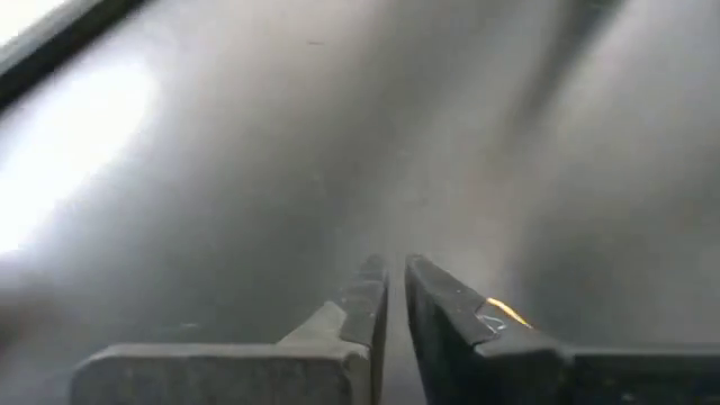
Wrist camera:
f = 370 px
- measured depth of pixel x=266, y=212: 26 cm
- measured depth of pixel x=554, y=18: 34 cm
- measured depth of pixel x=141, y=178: 27 cm
